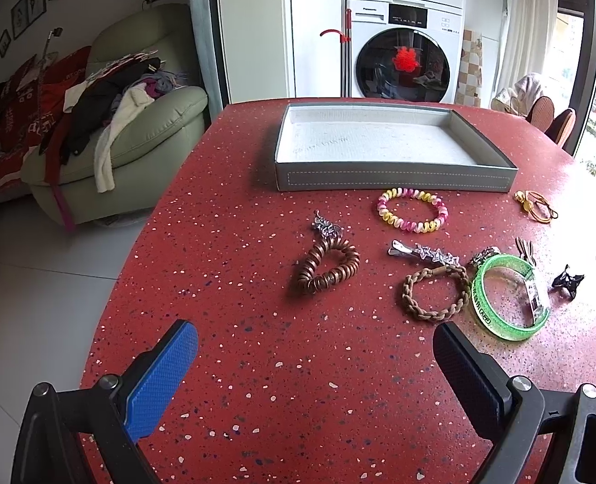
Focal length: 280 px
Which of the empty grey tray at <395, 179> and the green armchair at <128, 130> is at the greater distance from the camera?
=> the green armchair
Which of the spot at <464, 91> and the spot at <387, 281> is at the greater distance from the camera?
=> the spot at <464, 91>
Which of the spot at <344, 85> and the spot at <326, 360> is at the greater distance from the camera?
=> the spot at <344, 85>
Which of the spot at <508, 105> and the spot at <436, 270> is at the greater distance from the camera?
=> the spot at <508, 105>
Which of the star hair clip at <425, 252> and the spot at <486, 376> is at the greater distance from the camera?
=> the star hair clip at <425, 252>
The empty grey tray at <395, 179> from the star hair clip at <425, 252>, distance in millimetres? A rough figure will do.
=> approx. 101 millimetres
